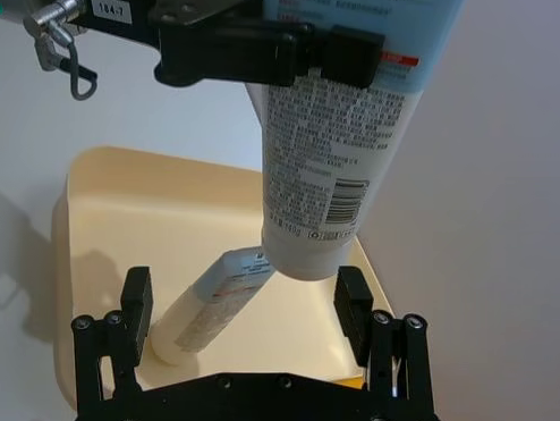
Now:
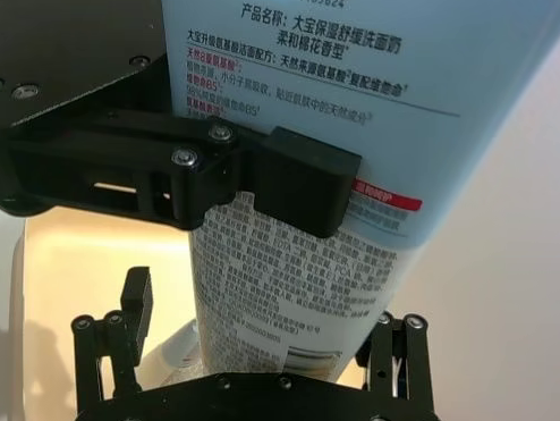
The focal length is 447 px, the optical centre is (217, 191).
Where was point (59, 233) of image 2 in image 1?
[95, 201]
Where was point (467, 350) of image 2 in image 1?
[466, 301]
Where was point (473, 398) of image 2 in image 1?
[471, 344]
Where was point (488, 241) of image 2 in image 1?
[484, 203]
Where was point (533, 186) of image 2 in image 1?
[524, 151]
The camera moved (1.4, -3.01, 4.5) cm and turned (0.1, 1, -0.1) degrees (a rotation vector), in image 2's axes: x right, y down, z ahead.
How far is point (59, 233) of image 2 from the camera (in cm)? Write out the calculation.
Same point in image 1: (95, 201)
Lens distortion: small
Corrected for the turn = (95, 201) rotated by (-0.1, -1, 0.1) degrees = (87, 202)
Parallax in y = 202 − 233 = -31 px
Pixels from centre = 202 − 191 = 11 px
Depth = (focal length × move down − pixels from centre × move ahead) / parallax = (447 × (-3.01) − 11 × 4.5) / (-31) = (-1345.47 − 49.5) / (-31) = -1394.97 / (-31) = 45.0 cm
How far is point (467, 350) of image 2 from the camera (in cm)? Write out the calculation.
Same point in image 1: (466, 301)
Lens distortion: small
Corrected for the turn = (466, 301) rotated by (-0.1, -1, 0.1) degrees = (456, 301)
Parallax in y = 301 − 350 = -49 px
Pixels from centre = 301 − 191 = 110 px
Depth = (focal length × move down − pixels from centre × move ahead) / parallax = (447 × (-3.01) − 110 × 4.5) / (-49) = (-1345.47 − 495) / (-49) = -1840.47 / (-49) = 37.6 cm
